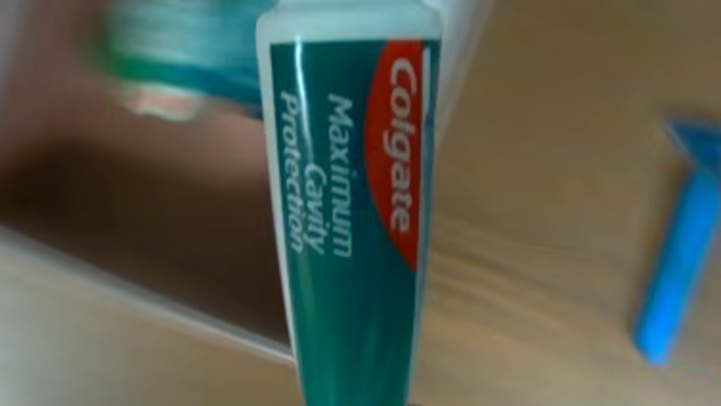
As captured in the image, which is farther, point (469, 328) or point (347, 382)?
point (469, 328)

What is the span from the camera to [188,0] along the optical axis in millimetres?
351

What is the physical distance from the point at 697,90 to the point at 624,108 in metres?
0.037

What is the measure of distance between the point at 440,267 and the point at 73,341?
0.220 meters

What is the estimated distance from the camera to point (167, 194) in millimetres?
352

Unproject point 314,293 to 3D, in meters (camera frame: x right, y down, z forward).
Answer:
(-0.006, 0.011, 0.074)

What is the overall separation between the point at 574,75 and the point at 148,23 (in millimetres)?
239

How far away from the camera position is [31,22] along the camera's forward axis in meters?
0.364

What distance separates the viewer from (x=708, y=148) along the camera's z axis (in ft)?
1.063

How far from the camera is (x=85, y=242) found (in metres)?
0.359

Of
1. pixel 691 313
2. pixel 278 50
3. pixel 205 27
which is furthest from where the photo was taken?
pixel 205 27

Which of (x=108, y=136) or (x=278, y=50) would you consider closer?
(x=278, y=50)

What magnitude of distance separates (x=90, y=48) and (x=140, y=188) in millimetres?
88

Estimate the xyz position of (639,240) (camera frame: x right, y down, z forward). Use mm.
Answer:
(145, 20, 327)

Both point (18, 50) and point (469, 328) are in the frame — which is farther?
point (18, 50)

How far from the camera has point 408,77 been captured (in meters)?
0.069

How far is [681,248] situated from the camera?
0.323 m

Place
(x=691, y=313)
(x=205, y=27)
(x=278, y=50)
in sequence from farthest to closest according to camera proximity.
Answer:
(x=205, y=27) > (x=691, y=313) > (x=278, y=50)

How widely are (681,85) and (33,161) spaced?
1.197 ft

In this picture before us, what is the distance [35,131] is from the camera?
36.3 centimetres

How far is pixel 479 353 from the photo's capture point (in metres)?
0.335

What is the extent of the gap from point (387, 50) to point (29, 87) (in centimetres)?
36.2

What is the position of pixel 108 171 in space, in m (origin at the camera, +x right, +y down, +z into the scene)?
(-0.147, -0.018, 0.357)
